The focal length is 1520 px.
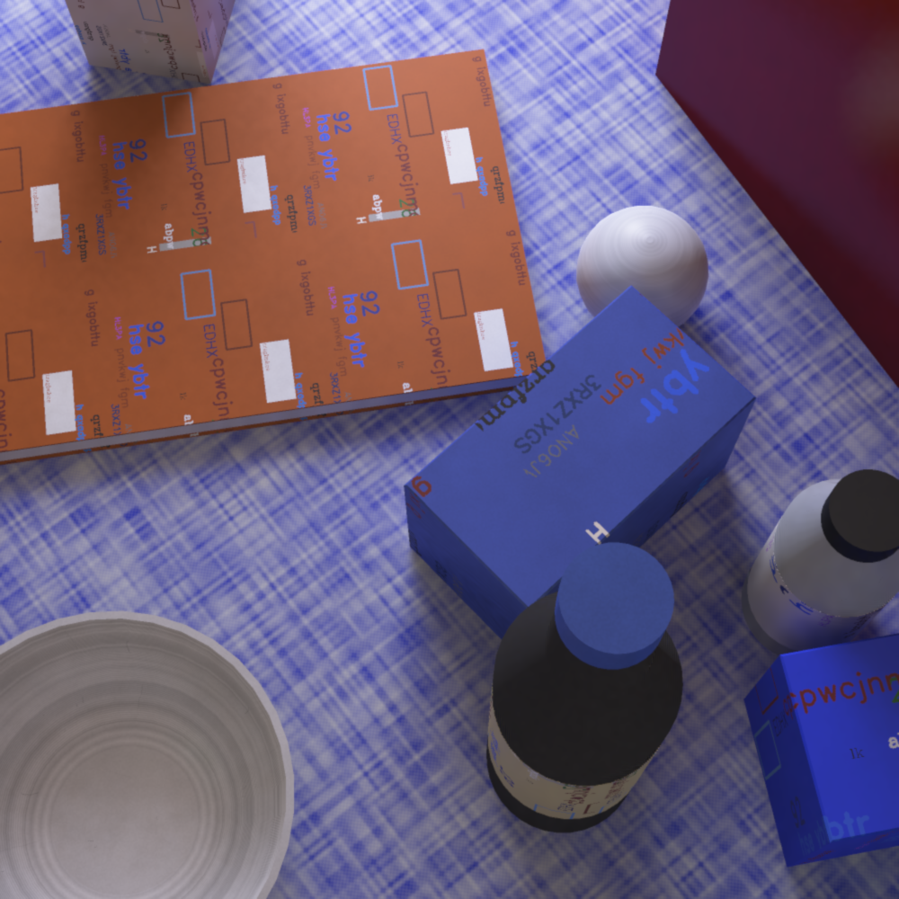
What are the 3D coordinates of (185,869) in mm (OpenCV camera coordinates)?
(-102, 163, 590)

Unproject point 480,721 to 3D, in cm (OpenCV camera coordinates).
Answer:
(1.3, 11.0, 61.6)

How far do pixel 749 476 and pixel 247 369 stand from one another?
22.1 centimetres

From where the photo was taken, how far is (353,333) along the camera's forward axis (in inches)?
26.13

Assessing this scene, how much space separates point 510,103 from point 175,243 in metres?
0.173

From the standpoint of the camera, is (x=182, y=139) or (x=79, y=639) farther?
(x=182, y=139)

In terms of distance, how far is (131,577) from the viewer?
0.639m

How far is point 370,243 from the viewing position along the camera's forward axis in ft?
2.231

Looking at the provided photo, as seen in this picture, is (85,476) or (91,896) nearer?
(91,896)

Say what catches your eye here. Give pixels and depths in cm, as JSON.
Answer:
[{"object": "box", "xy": [575, 459], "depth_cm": 57.5}]

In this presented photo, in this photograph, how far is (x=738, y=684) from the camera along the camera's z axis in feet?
2.036

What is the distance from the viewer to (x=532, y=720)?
46.2 cm

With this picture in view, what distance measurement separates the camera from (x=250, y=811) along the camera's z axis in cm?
58.7

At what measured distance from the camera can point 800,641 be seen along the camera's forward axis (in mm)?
598

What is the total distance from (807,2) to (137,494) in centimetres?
33.8

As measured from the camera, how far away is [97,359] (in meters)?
0.660

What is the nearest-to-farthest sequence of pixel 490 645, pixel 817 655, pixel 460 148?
pixel 817 655 < pixel 490 645 < pixel 460 148
